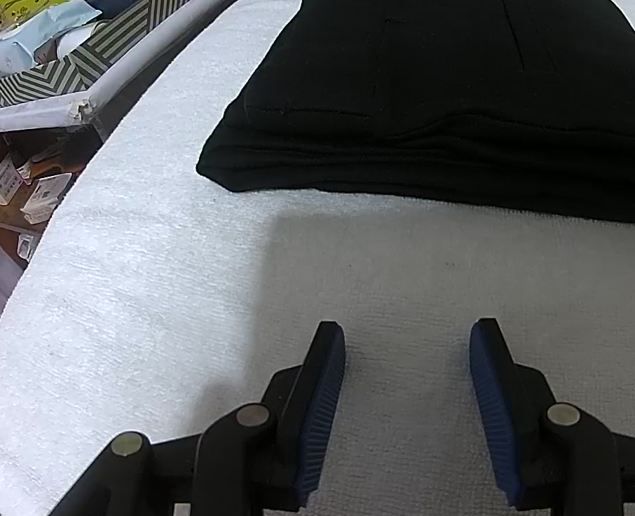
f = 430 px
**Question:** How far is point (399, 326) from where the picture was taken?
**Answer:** approximately 130 mm

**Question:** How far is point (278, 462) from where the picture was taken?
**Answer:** approximately 74 mm

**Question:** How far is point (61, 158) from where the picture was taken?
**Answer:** approximately 706 mm

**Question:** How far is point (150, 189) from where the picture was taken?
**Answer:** approximately 192 mm

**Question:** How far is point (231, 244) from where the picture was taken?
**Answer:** approximately 162 mm

